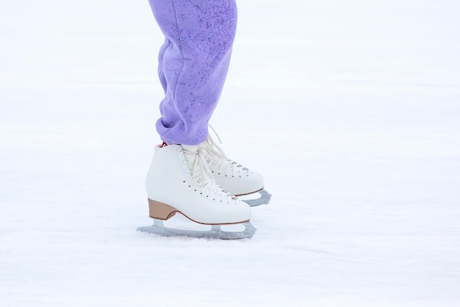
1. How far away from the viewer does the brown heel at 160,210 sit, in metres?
2.830
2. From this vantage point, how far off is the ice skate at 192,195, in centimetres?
281.2
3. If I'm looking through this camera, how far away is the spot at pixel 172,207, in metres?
2.825
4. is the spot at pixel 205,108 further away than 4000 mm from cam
no
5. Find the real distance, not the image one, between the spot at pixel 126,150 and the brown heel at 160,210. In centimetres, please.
83.6
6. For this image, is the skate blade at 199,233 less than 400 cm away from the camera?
yes
